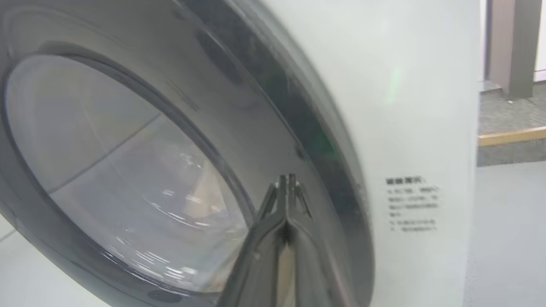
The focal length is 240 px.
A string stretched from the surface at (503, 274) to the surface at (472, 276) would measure 6.4 centimetres.
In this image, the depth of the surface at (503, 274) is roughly 48.3 centimetres.
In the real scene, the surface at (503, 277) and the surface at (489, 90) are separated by 74.2 centimetres, point to point.
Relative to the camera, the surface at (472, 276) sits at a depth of 50.2 centimetres.
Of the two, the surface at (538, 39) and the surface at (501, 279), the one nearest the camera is the surface at (501, 279).
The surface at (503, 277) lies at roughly 47.9 centimetres from the camera.
